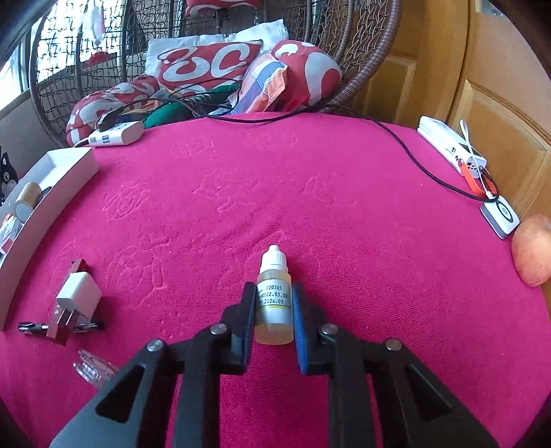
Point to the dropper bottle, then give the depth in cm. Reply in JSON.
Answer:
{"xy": [273, 297], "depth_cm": 10.7}

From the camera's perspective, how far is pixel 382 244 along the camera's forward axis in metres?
0.152

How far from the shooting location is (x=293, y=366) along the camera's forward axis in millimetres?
101

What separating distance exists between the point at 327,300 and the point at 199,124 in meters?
0.316

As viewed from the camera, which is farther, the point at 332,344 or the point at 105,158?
the point at 105,158

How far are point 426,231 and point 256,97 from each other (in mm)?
331

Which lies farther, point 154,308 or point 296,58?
point 296,58

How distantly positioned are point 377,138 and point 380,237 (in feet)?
0.657

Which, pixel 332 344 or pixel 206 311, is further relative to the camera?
pixel 206 311

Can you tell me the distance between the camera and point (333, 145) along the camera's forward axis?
0.815 ft

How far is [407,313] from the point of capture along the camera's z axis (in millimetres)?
116

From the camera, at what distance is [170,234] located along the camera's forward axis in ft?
0.519

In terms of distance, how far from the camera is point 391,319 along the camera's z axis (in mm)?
115

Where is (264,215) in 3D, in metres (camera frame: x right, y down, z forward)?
(-0.007, -0.014, 0.171)

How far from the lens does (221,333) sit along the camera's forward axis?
75 millimetres

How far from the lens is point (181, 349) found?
0.069 m

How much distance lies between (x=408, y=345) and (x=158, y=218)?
0.219 metres

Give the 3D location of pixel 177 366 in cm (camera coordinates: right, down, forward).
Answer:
(-3.7, 5.1, 6.4)
